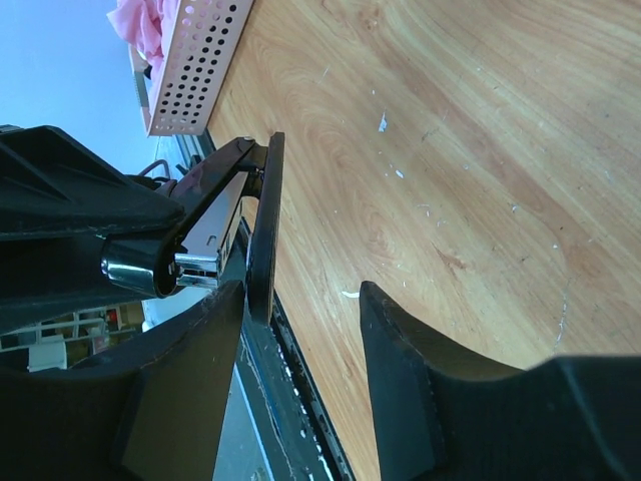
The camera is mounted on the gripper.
Operator: Depth of the spot at pixel x=370, y=135 from the viewer? A rough figure will do.
Robot: 305 mm
Operator: Depth of the spot at pixel x=315, y=185 from the viewer? A rough figure will do.
Robot: 366 mm
Operator: Depth of the spot at pixel x=451, y=115 from the viewer? A rough figure will do.
Robot: 244 mm
Operator: Depth of the spot at pixel x=407, y=150 from the viewer? A rough figure will do.
Robot: 274 mm
Operator: Depth of the spot at pixel x=162, y=102 from the viewer? A rough figure will do.
Robot: 523 mm
Operator: Depth of the spot at pixel x=626, y=198 from the viewer? A rough figure will do.
Robot: 172 mm
Operator: distance from camera to the spot at pixel x=517, y=168? A rough figure will do.
Robot: 211 mm
Operator: How far off is the spot at pixel x=517, y=168 from the spot at pixel x=315, y=185? A rough figure will do.
Robot: 191 mm
